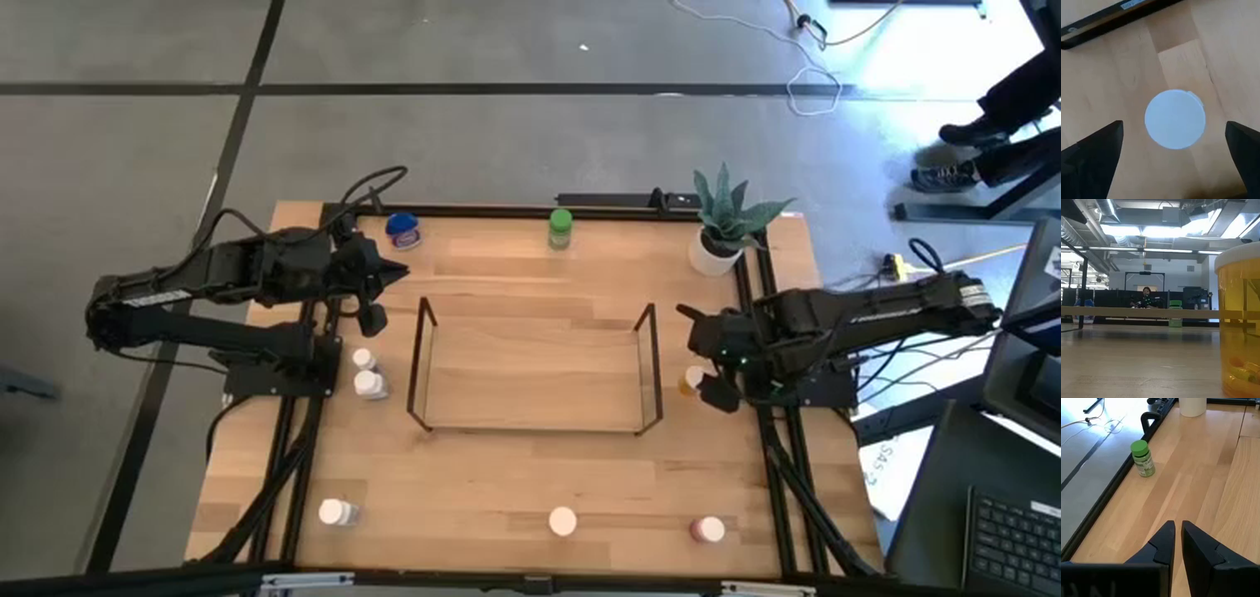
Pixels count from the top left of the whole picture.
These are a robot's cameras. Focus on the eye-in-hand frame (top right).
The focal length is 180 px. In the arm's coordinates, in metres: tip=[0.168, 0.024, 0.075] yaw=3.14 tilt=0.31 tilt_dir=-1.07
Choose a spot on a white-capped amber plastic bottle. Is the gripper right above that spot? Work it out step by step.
White-capped amber plastic bottle: at (1175, 119)
Where the gripper would land: (1179, 121)
Offset right in the image: about -0.003 m
Offset up in the image: about 0.001 m
Image right, in the arm's axes = (cos(yaw), sin(yaw)) = (cos(3.14), sin(3.14)) = (-1.000, 0.002)
Image up, in the arm's axes = (-sin(yaw), cos(yaw)) = (-0.002, -1.000)
Move = offset right * image right + offset up * image up = -0.003 * (-1.000, 0.002) + 0.001 * (-0.002, -1.000) = (0.003, -0.001) m
Goal = tip + move = (0.168, 0.024) + (0.003, -0.001) = (0.171, 0.023) m
Length of the move = sqrt(0.003^2 + (-0.001)^2) = 0.003 m
Lined up (within 0.02 m)? 0.003 < 0.02, so yes
